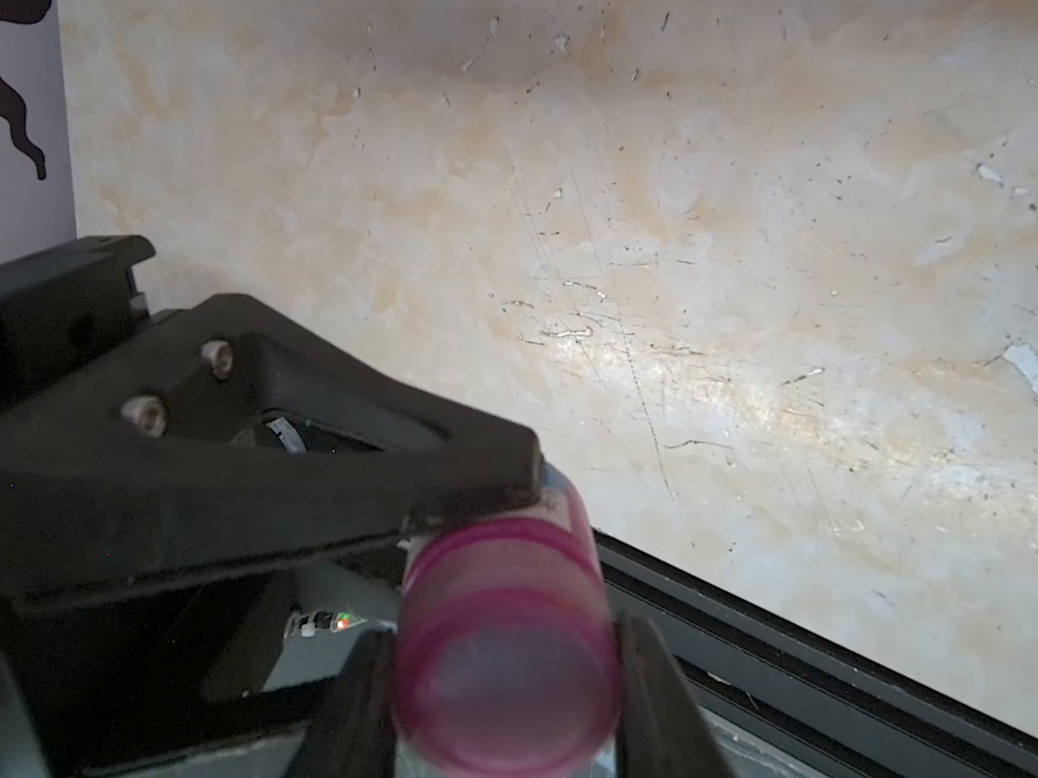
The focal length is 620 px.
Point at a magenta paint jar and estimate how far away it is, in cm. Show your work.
Position in the image: (507, 665)
Edge pixels: (396, 658), (609, 614)
Apparent size = sqrt((609 - 396)^2 + (658 - 614)^2) = 217 px
Real size: about 3.1 cm
Distance = focal length * real size / apparent size = 620 * 3.1 / 217 = 8.9 cm
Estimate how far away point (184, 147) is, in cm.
41.7
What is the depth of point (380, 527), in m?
0.093
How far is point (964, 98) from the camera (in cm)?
21.2
